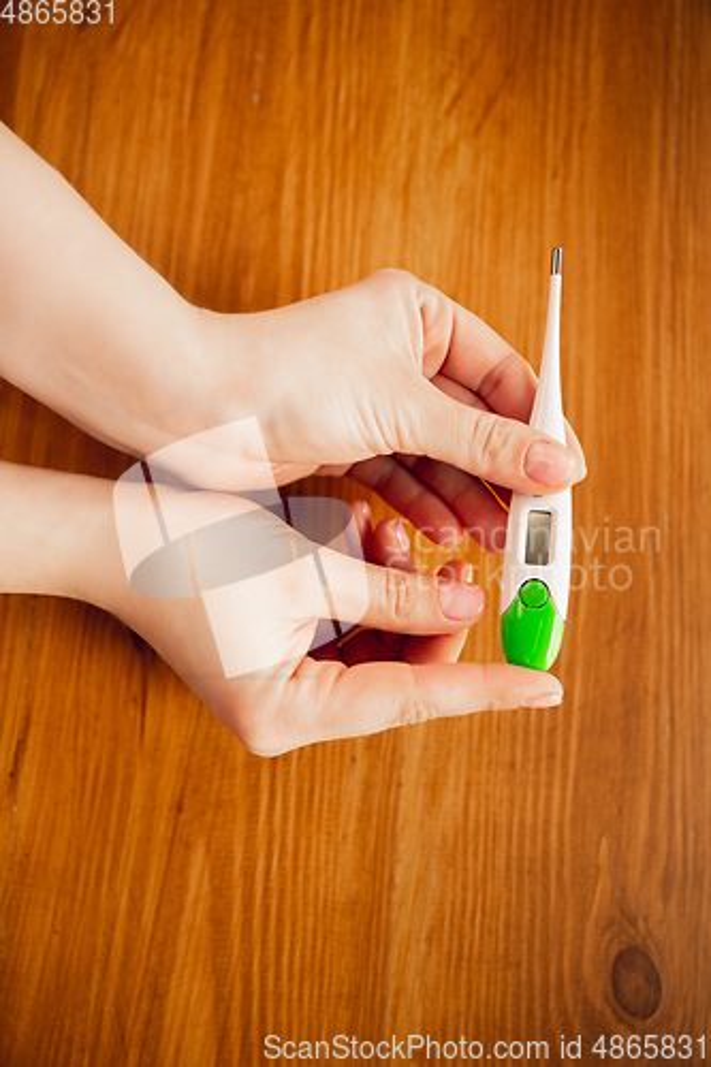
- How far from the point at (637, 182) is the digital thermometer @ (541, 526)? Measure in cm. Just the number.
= 14.8
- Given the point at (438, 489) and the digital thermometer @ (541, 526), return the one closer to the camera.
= digital thermometer @ (541, 526)
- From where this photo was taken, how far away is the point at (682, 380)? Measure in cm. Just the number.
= 31.1
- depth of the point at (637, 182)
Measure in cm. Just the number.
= 31.6
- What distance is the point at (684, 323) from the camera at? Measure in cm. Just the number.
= 31.3
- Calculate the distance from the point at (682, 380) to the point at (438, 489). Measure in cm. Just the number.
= 9.9
